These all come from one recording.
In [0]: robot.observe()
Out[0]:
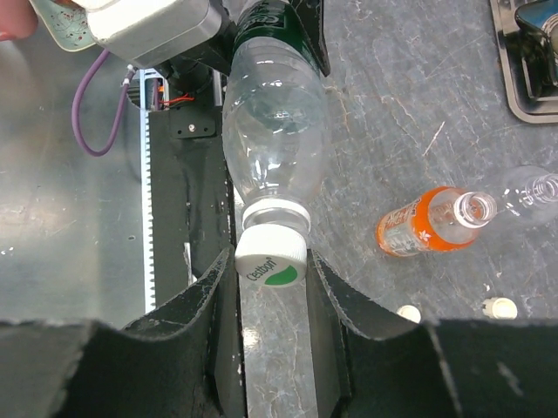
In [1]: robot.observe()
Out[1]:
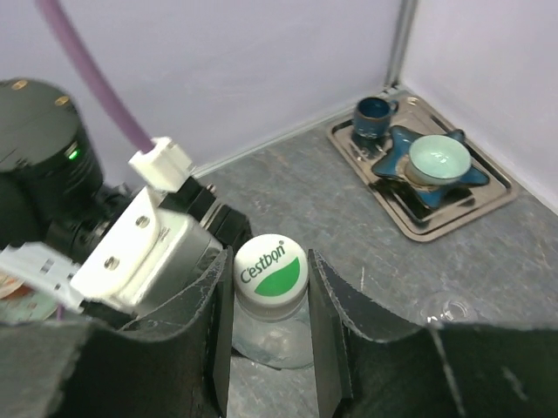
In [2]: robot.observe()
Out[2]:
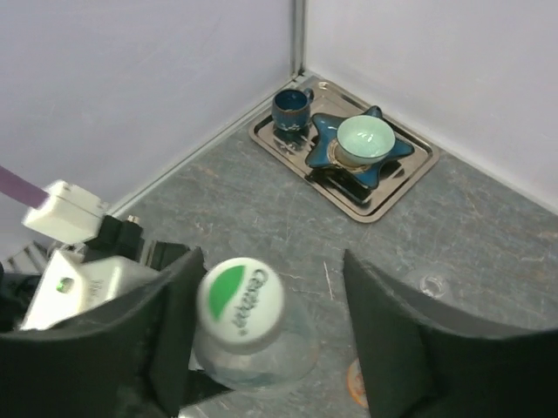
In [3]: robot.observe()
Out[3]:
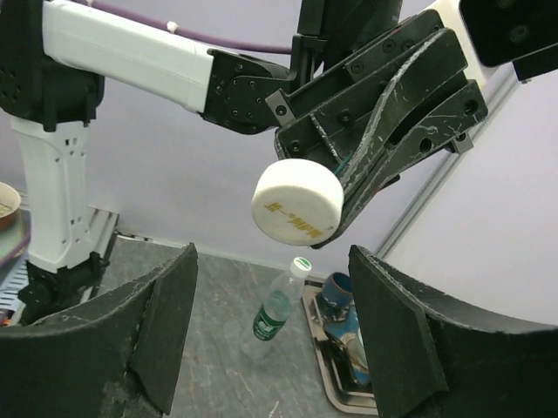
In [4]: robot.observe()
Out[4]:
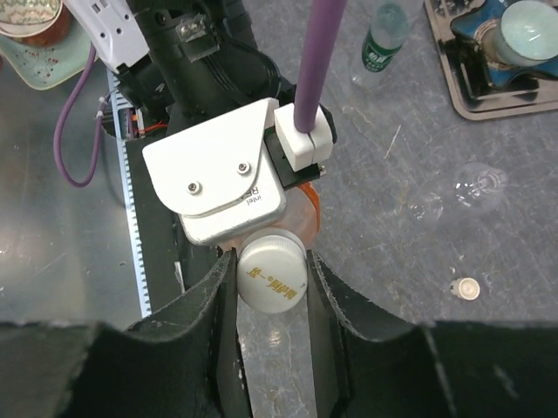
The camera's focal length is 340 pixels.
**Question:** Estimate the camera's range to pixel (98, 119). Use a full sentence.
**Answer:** Looking through the camera, pixel (98, 119) is about 54.8 centimeters away.

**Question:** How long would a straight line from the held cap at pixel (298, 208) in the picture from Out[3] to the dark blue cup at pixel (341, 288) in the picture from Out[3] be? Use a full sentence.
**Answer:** The segment joining the held cap at pixel (298, 208) in the picture from Out[3] and the dark blue cup at pixel (341, 288) in the picture from Out[3] has a length of 80.7 centimeters.

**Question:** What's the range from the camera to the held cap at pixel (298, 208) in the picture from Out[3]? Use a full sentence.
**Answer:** The distance between the lens and the held cap at pixel (298, 208) in the picture from Out[3] is 10.5 centimeters.

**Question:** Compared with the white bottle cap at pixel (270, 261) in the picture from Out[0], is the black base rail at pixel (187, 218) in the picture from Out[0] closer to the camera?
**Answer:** nope

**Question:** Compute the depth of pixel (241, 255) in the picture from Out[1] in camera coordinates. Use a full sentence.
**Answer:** From where the picture was taken, pixel (241, 255) in the picture from Out[1] is about 13.7 centimeters away.

